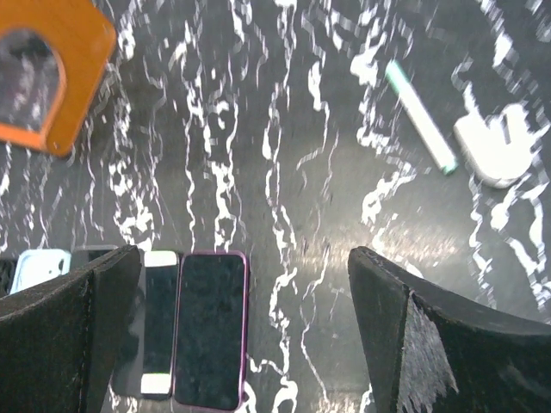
pixel (413,327) camera range ... 0.09 m.
can see the purple-rimmed phone ... 1.
teal-tipped pen (x, y) ... (422,117)
distance camera to pixel (504,194) ... 0.33 m.
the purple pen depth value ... Not in view.
